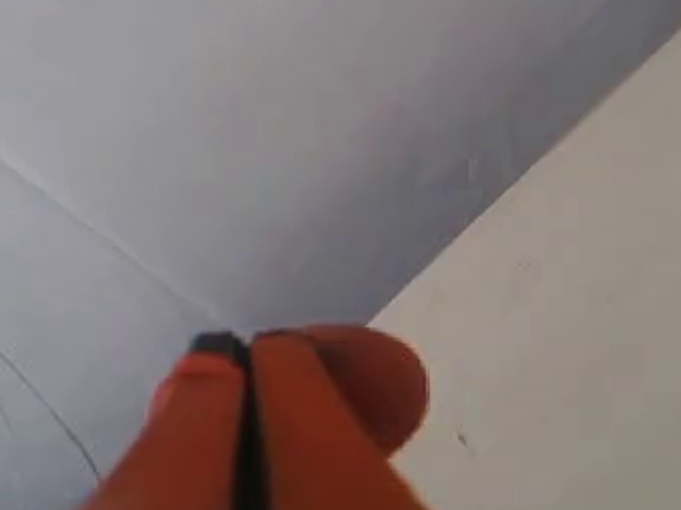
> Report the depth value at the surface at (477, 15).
roughly 0.76 metres
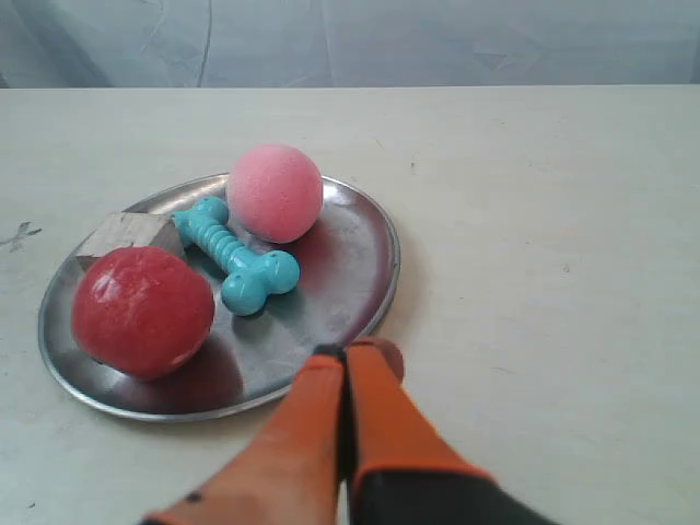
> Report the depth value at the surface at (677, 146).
roughly 0.50 metres
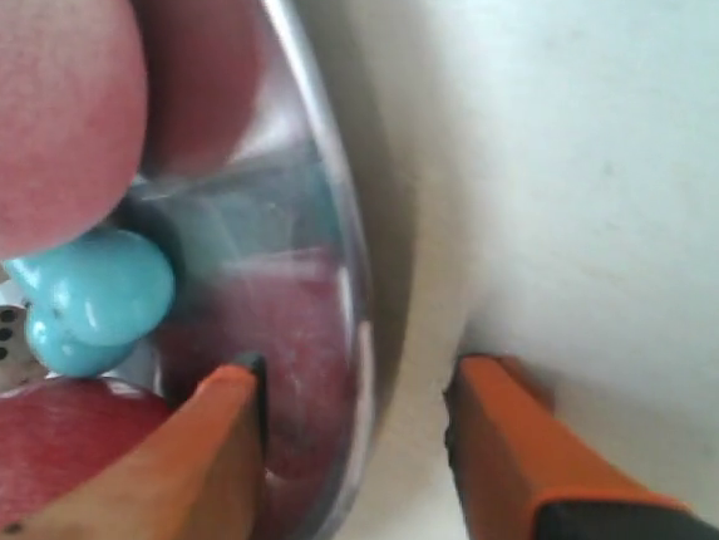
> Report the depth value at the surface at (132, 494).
roughly 0.07 metres
